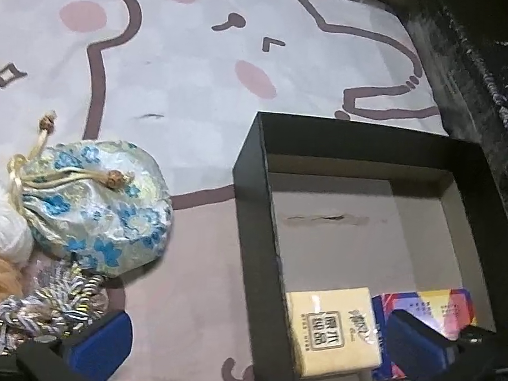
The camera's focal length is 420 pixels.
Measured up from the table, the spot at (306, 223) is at 0 millimetres.
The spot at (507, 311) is 45 millimetres above the table.
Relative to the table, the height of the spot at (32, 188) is 36 millimetres.
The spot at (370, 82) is 0 millimetres above the table.
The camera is 266 millimetres above the table.
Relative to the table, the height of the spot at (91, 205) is 37 millimetres.
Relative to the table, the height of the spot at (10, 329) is 78 millimetres.
